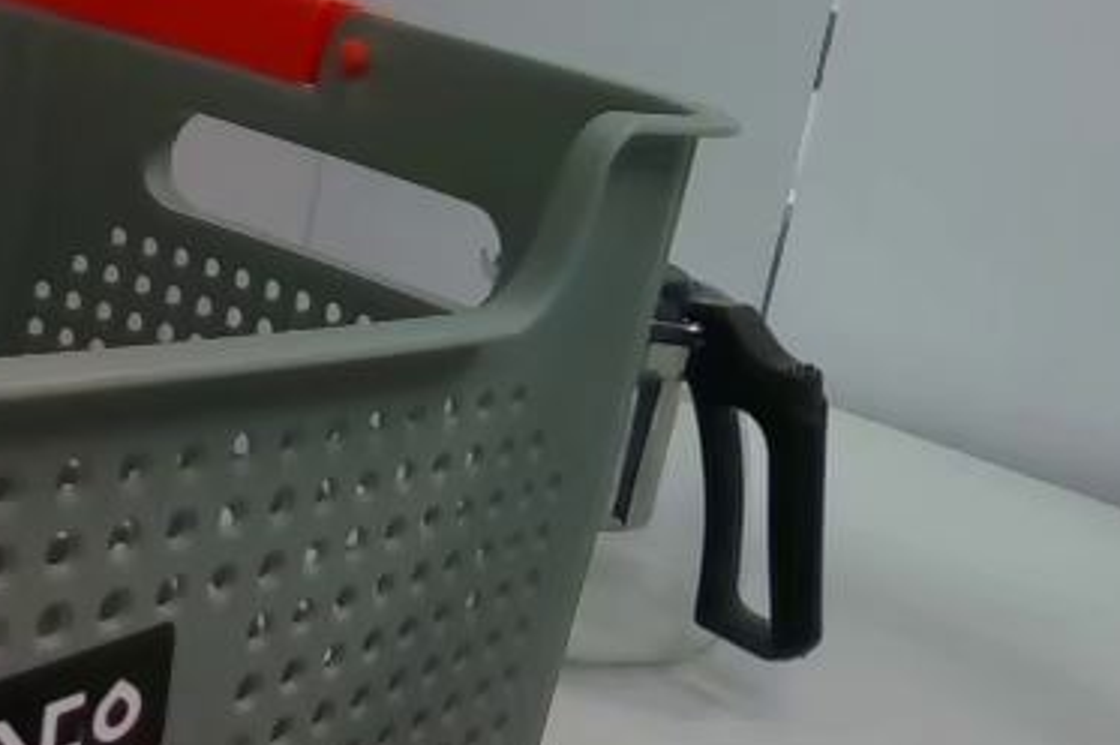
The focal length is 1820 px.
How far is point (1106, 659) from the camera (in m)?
0.697
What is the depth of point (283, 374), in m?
0.273
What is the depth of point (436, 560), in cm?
32.7
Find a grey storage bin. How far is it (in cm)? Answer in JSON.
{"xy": [193, 602], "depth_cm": 27.1}
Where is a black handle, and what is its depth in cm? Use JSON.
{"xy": [740, 374], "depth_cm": 55.8}
